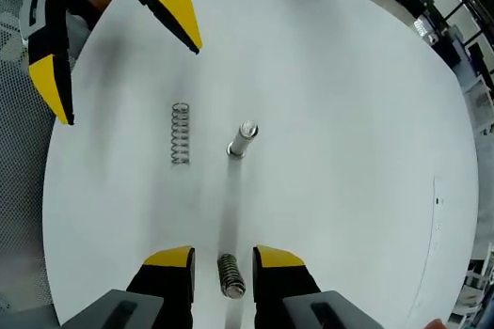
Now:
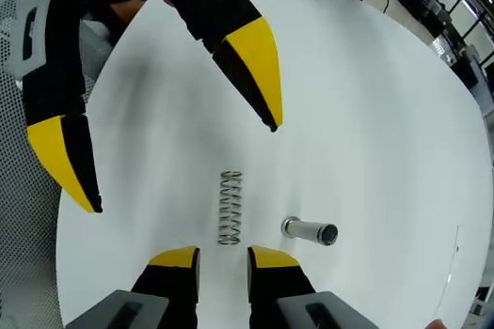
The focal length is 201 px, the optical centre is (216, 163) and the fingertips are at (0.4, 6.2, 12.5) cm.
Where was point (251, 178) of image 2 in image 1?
[198, 110]
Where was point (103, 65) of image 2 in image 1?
[83, 45]
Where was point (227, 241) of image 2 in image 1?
[178, 163]
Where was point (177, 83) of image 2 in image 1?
[143, 52]
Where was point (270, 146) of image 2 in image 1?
[215, 85]
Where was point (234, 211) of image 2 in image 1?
[184, 136]
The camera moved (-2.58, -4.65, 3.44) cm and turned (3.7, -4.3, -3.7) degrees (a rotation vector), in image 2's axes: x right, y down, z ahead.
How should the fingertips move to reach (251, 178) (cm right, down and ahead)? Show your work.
Match in image 1: (198, 110)
Lens distortion: small
With the camera's turn undone = (198, 110) rotated by (-3.7, 4.3, 3.7) degrees = (216, 123)
Disparity in y = 123 − 178 = -55 px
Pixels from centre = 123 − 163 = -40 px
Depth = (focal length × move down − pixels from centre × move ahead) / disparity = (201 × (-4.65) − (-40) × 3.44) / (-55) = (-934.65 − (-137.6)) / (-55) = -797.05 / (-55) = 14.5 cm
Right of the camera = (x − centre x) × depth / focal length = (251 − 216) × 14.5 / 201 = 2.5 cm
Down from the camera = (y − centre y) × depth / focal length = (178 − 163) × 14.5 / 201 = 1.1 cm
From the fingertips = (right, down, depth) − fingertips = (2.5, 1.1, 14.5) − (0.4, 6.2, 12.5) = (2.1, -5.1, 2.0) cm
Between the fingers? no
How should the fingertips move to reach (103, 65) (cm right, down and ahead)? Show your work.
Match in image 1: (83, 45)
Lens distortion: too large to triangulate
Depth ≈ 18.7 cm
Right of the camera ≈ -13.1 cm
Down from the camera ≈ -11.5 cm
From the fingertips = (right, down, depth) − fingertips = (-13.1, -11.5, 18.7) − (0.4, 6.2, 12.5) = (-13.5, -17.7, 6.2) cm
Between the fingers? no
